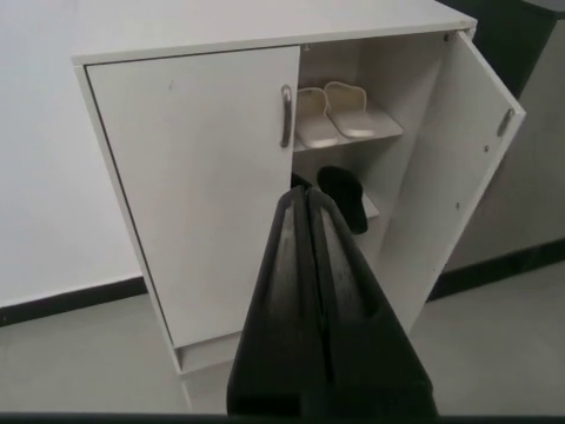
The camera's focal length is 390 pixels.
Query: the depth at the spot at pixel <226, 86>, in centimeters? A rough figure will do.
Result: 41 centimeters.
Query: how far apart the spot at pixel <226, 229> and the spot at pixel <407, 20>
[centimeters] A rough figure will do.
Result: 36 centimeters.
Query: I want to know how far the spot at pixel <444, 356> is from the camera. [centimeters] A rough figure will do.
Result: 92 centimeters.
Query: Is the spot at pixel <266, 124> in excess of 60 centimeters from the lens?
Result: No.
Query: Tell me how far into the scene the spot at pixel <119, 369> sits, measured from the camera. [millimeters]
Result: 841 millimeters.
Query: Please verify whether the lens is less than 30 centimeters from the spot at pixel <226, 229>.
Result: No.
